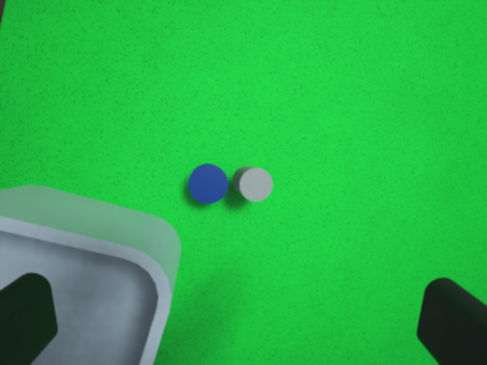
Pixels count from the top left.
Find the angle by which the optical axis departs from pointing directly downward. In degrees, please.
around 11 deg
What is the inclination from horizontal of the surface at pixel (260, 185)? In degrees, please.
around 0 deg
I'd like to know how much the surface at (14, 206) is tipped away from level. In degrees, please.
around 90 deg
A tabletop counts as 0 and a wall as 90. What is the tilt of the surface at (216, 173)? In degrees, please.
around 0 deg
